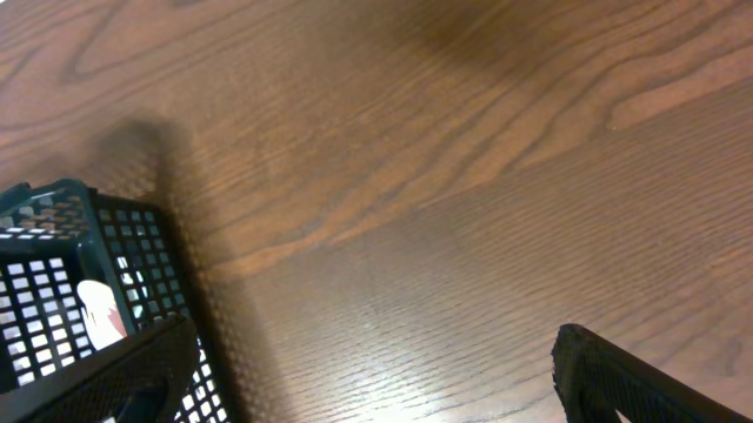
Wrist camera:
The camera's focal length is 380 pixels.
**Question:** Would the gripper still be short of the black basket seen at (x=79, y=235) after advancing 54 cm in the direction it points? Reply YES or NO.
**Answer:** NO.

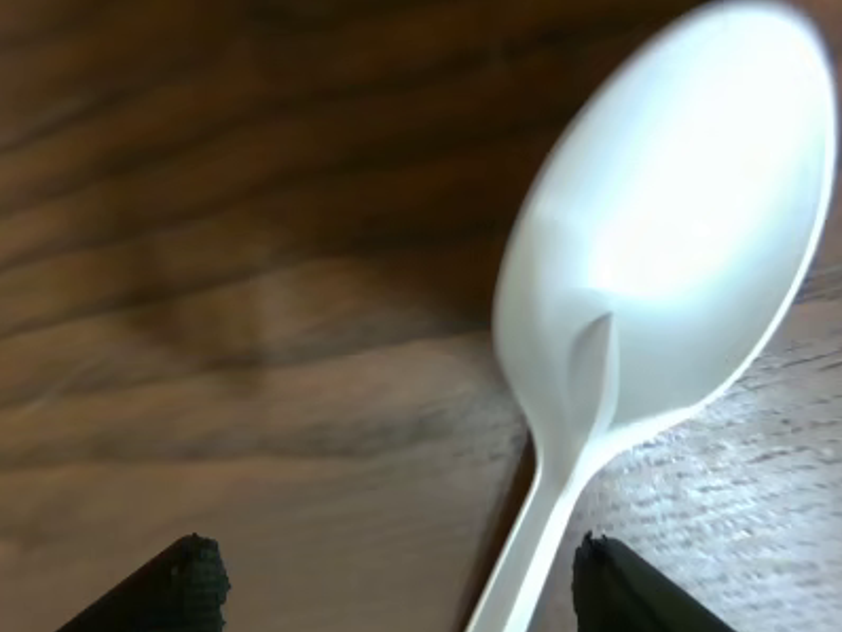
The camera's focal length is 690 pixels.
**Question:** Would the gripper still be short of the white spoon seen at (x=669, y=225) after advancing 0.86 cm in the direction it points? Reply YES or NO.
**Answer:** YES.

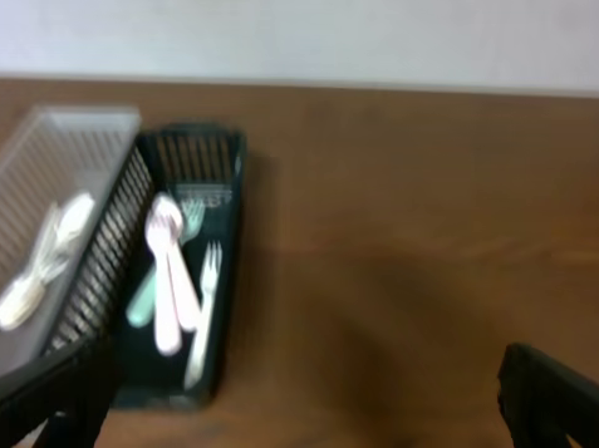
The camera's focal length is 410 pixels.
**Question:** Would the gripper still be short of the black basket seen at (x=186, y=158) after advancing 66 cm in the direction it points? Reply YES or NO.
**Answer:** NO.

